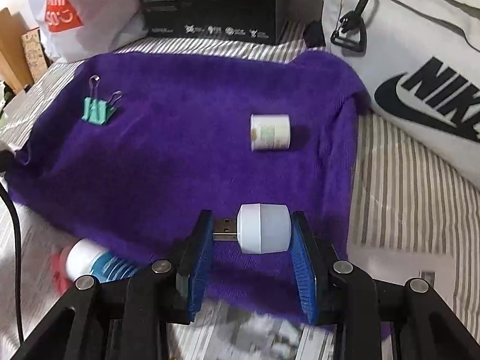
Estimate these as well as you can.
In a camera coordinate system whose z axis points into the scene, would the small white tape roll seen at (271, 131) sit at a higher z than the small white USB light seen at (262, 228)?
yes
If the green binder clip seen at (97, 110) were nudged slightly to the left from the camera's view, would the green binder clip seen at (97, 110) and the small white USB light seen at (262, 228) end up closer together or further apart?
further apart
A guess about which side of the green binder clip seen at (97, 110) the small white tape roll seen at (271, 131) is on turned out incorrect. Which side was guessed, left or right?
left
